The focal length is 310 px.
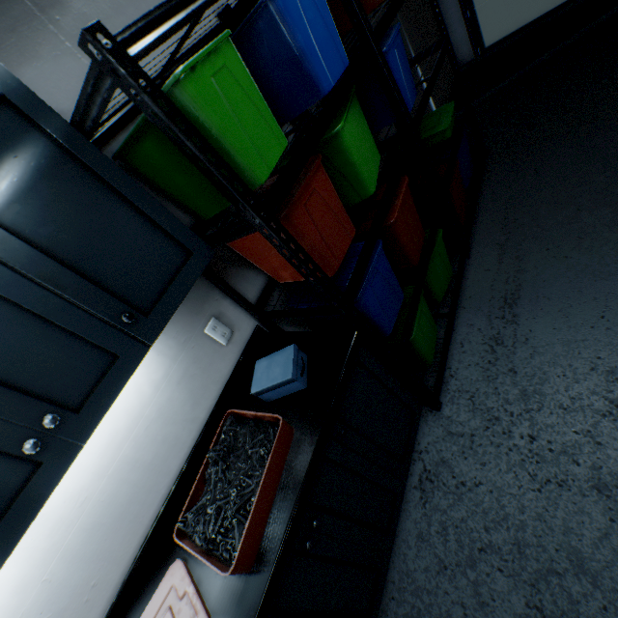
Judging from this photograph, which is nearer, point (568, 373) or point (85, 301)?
point (85, 301)

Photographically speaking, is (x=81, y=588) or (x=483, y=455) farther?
(x=483, y=455)

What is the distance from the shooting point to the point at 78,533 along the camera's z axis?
41.3 inches

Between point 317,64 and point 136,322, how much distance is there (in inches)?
46.2

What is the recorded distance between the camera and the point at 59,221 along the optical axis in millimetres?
817

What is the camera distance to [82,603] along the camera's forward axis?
1046 millimetres

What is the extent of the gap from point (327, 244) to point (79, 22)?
48.1 inches

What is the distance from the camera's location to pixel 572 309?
5.37 feet

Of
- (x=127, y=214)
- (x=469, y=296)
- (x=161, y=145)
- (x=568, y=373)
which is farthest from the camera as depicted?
(x=469, y=296)

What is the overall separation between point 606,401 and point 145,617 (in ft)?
6.49

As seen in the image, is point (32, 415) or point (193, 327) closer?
point (32, 415)

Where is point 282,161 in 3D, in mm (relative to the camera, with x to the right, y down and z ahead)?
(-130, -719, 1509)

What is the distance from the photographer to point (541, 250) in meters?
1.94

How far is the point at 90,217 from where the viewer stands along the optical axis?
0.87m

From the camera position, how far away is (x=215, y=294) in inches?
57.7

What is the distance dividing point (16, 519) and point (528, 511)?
1.73 m

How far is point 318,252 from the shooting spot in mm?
1233

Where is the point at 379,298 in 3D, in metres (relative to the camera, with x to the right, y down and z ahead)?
(0.34, -0.05, 1.46)

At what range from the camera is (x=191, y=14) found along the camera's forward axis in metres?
0.80

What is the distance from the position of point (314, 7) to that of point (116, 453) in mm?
1847

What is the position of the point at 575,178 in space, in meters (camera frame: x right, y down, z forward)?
(1.81, -0.89, 2.10)

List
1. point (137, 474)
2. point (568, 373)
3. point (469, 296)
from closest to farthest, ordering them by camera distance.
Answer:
point (137, 474), point (568, 373), point (469, 296)

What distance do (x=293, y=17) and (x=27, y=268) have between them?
1.19 m
